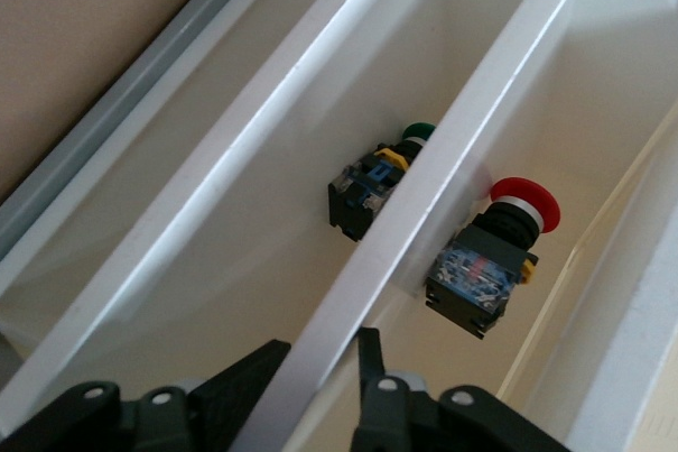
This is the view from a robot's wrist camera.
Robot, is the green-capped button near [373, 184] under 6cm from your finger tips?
No.

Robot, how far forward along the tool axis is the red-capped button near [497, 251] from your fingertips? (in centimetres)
5.7cm.

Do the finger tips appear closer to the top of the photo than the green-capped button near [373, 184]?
No.

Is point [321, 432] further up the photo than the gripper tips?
No.

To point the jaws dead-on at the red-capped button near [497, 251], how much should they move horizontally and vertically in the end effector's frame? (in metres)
Right: 0.085m, up: 0.025m.

